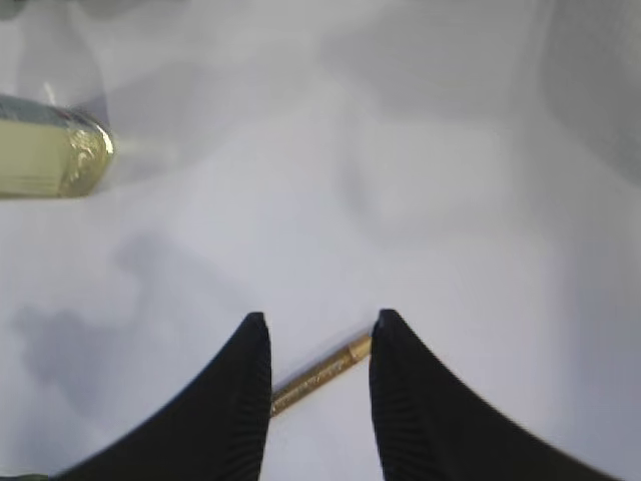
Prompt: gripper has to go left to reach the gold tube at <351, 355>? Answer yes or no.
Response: no

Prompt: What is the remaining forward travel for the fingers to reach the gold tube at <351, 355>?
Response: 0.154 m

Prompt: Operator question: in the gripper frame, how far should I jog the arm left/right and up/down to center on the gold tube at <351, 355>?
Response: 0.024 m to the right and 0.137 m down

